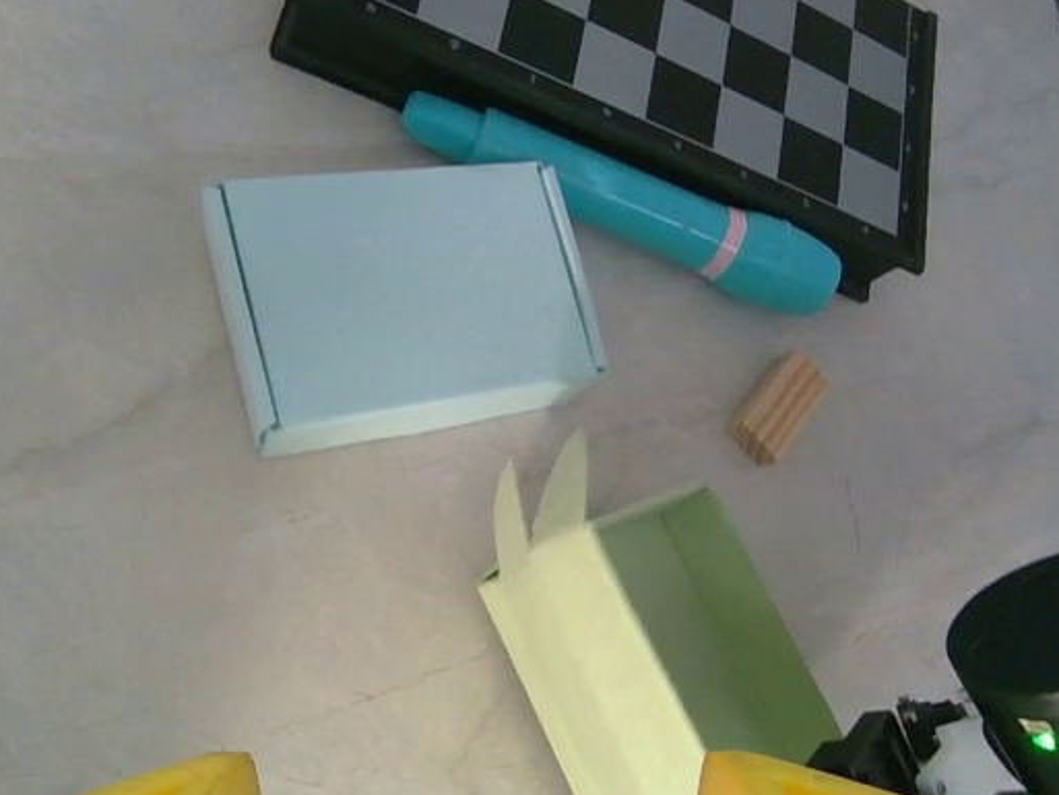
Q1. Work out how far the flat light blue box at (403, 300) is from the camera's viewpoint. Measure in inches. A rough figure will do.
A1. 13 inches

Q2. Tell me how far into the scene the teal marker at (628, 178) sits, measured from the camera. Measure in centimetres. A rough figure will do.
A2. 39 centimetres

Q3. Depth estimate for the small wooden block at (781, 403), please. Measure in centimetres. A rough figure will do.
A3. 42 centimetres

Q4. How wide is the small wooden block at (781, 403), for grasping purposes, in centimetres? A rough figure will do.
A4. 3 centimetres

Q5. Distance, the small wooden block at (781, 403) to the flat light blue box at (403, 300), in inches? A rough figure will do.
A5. 8 inches

